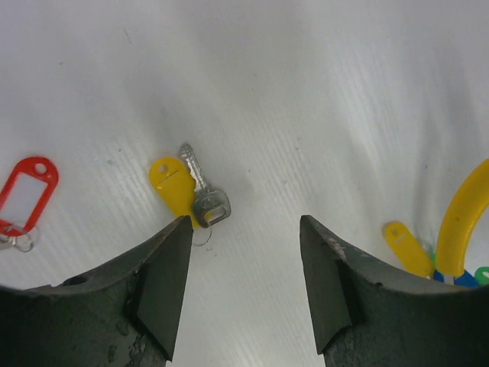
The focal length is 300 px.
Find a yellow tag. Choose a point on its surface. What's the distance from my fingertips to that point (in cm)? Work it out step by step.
Where the fingertips would meet: at (244, 221), depth ~ 14.9 cm
Yellow tag: at (170, 179), depth ~ 17.9 cm
Forward = object depth - fingertip depth = 17.9 - 14.9 = 3.0 cm
Right of the fingertips ~ -4.5 cm
Down from the fingertips ~ -2.1 cm
Total distance = sqrt(forward**2 + right**2 + down**2) = sqrt(3.0**2 + (-4.5)**2 + (-2.1)**2) = 5.8 cm
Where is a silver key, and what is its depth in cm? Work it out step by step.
Location: (211, 206)
Opposite edges: (181, 147), (218, 221)
Size in the image = sqrt((218 - 181)**2 + (221 - 147)**2) = 83 px
True size ~ 5.2 cm
Depth = focal length * true size / size in the image = 300 * 5.2 / 83 = 18.8 cm
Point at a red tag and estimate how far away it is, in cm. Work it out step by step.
Location: (29, 186)
Opposite edges: (3, 234), (45, 158)
Size in the image = sqrt((45 - 3)**2 + (234 - 158)**2) = 87 px
True size ~ 5.0 cm
Depth = focal length * true size / size in the image = 300 * 5.0 / 87 = 17.2 cm
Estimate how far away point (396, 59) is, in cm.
19.3
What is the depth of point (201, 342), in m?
0.21
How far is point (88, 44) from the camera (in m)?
0.16
